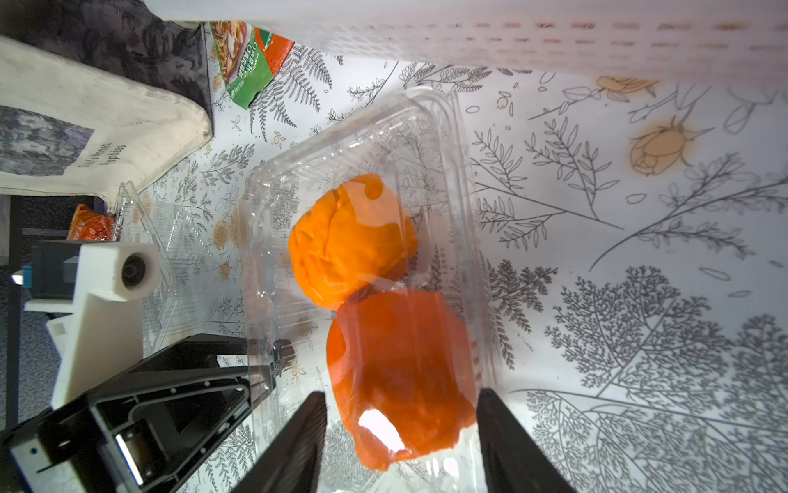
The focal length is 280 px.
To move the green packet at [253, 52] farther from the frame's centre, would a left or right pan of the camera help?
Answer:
right
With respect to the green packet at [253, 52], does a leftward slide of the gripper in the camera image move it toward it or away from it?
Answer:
toward it
